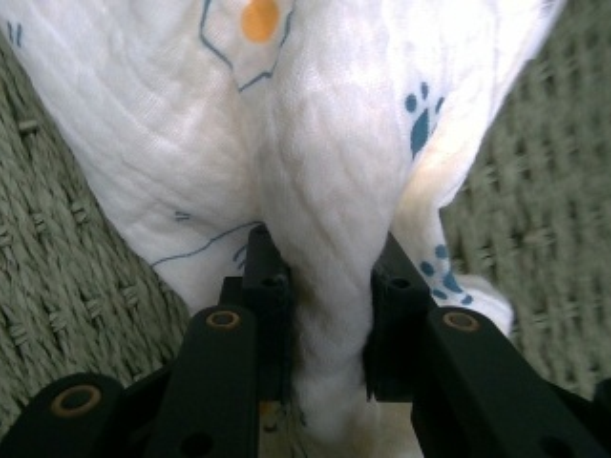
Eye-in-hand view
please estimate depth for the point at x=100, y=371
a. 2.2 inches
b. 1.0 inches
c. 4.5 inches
c
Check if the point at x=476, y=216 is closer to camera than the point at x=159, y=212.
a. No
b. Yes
a
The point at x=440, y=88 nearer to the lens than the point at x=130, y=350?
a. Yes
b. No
a
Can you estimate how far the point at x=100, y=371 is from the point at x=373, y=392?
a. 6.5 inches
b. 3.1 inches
b
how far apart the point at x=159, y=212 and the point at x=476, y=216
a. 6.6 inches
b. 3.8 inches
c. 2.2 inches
b
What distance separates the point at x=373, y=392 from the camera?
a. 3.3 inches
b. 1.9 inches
a
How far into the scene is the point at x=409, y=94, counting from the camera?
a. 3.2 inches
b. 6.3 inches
a
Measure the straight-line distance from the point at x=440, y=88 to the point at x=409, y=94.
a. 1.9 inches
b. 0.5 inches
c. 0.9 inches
b
